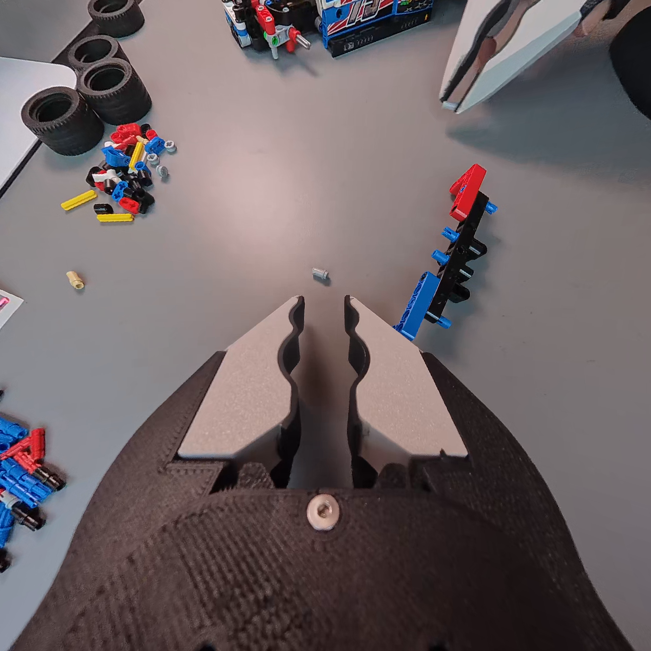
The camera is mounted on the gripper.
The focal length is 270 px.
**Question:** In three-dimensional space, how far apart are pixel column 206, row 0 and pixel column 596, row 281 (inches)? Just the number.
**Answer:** 16.3

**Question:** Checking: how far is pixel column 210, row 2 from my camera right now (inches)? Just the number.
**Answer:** 10.4

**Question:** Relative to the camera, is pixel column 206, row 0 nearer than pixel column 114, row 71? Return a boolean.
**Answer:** False

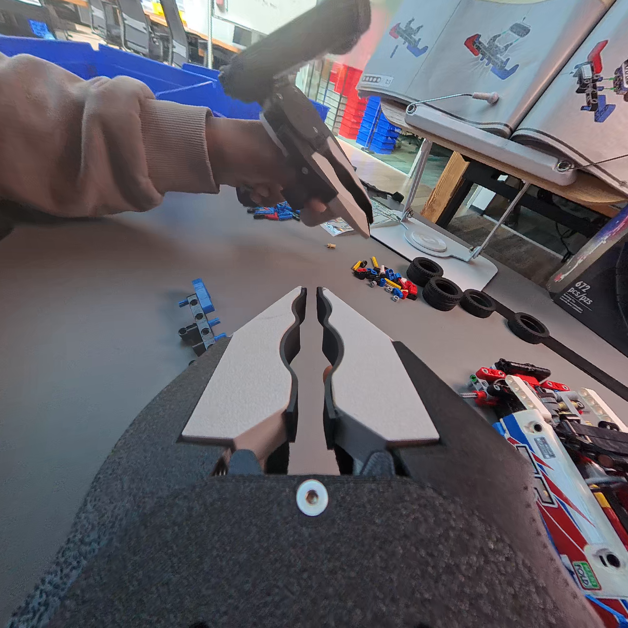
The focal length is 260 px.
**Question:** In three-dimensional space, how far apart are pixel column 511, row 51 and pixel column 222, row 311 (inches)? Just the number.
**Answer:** 16.5

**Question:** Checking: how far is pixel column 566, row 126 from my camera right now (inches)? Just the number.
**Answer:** 10.1

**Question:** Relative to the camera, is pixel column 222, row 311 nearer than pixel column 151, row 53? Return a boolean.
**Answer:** True

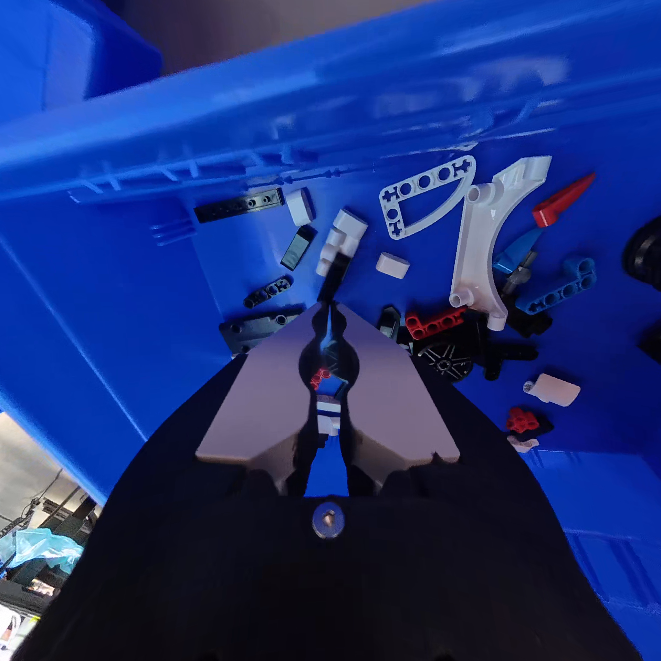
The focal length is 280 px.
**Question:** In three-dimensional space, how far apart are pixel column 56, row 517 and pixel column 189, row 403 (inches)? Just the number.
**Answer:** 95.0

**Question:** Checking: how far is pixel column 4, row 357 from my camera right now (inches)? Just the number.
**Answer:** 3.4

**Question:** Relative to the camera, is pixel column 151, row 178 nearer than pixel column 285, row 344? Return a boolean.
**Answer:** True

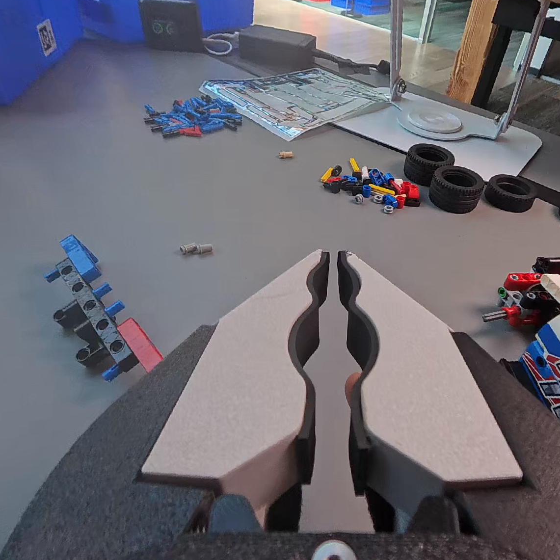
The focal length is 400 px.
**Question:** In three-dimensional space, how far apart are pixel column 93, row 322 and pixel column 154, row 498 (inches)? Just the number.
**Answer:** 6.2

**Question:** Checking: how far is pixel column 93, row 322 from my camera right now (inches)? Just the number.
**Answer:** 8.1

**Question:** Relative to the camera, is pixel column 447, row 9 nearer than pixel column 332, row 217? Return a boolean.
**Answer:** False

